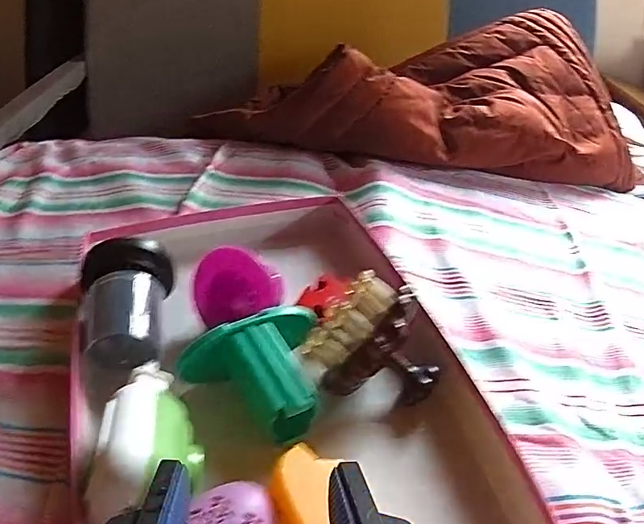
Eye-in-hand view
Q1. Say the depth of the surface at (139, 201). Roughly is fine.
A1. 40 centimeters

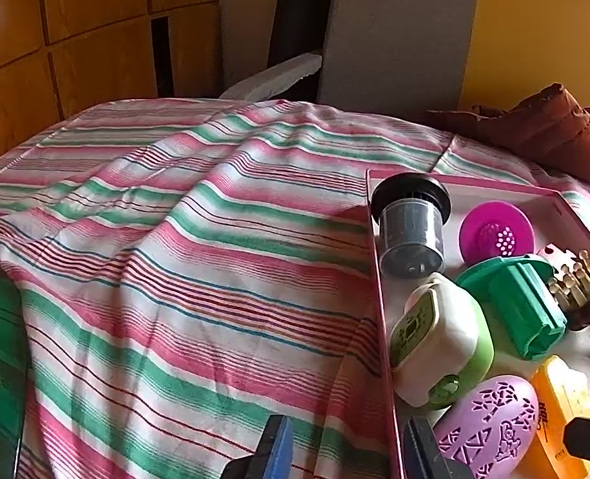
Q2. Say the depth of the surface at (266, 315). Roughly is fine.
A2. 25 centimeters

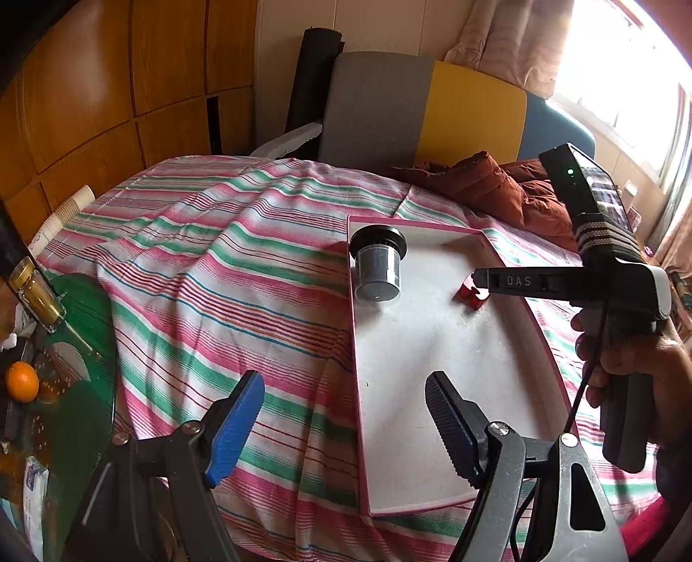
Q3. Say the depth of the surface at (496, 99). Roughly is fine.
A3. 63 centimeters

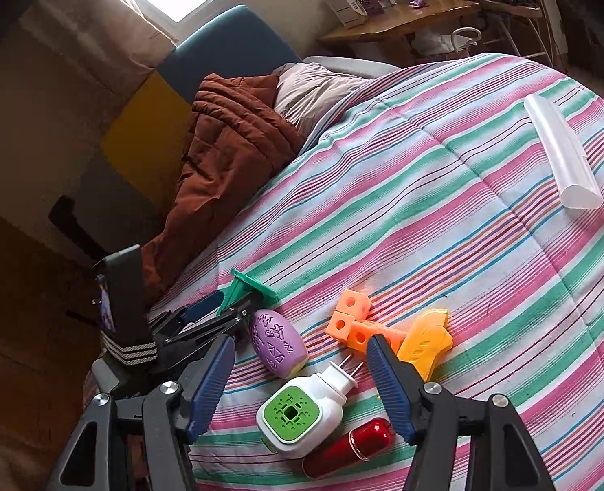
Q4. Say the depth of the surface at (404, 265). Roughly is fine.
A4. 20 centimeters

